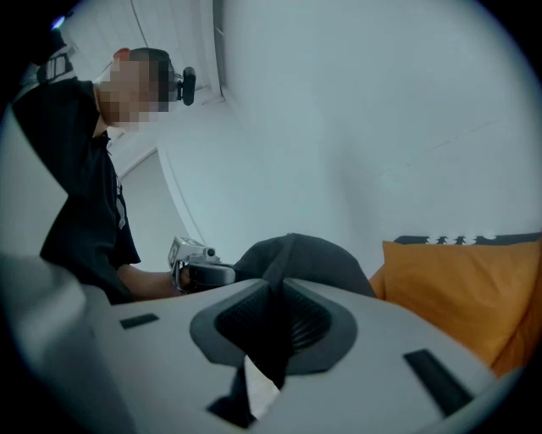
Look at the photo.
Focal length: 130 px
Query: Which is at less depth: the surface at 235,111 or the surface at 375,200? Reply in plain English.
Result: Closer: the surface at 375,200
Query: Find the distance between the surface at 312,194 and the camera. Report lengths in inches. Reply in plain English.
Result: It's 34.1 inches away.
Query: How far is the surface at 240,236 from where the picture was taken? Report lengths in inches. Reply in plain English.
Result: Its depth is about 45.6 inches.
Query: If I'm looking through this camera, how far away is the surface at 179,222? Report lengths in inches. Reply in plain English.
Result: The camera is 48.8 inches from the surface at 179,222.
